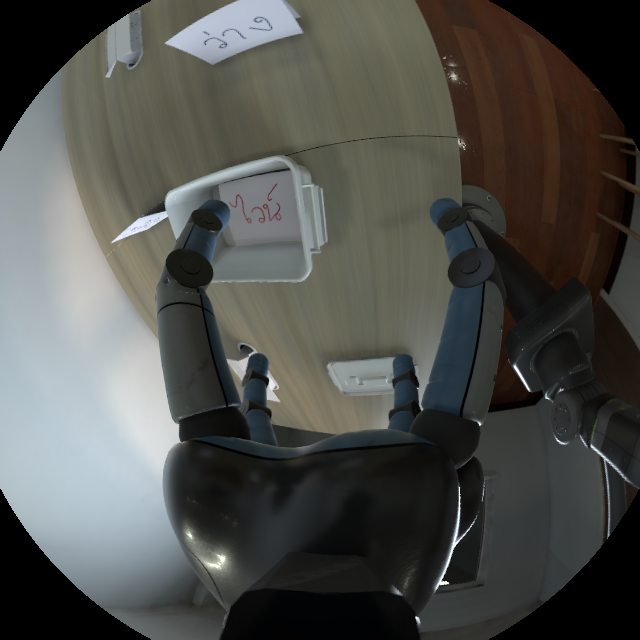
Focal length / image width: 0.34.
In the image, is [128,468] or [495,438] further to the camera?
[495,438]

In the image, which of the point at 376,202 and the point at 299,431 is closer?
the point at 376,202

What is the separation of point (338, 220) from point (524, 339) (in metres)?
0.48

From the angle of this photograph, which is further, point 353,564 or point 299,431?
point 299,431

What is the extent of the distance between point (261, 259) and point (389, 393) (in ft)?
1.88

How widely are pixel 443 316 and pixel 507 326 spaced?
1343 mm

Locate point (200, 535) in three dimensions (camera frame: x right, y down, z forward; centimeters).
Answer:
(-2.2, 4.0, 2.2)

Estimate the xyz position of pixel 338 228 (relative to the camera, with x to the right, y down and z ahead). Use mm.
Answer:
(34, -168, 374)

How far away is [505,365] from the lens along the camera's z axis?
144.1cm

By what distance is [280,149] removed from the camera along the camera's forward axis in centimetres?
29.1

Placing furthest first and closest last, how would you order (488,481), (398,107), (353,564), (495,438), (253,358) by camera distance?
(495,438) → (488,481) → (398,107) → (253,358) → (353,564)

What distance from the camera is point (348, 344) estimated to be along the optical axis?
0.57 metres

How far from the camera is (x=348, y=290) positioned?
0.46 m

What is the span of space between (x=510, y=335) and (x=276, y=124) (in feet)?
2.16

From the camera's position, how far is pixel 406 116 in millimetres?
211

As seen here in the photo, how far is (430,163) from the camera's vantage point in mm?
255

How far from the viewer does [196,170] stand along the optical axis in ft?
1.08

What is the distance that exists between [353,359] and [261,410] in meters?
0.49

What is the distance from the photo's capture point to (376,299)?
1.507 feet

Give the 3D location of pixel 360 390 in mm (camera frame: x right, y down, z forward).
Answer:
(138, 240, 706)

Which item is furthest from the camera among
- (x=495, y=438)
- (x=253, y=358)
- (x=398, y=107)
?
(x=495, y=438)

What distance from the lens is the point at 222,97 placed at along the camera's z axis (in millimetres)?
219

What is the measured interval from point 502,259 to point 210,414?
80.2 centimetres
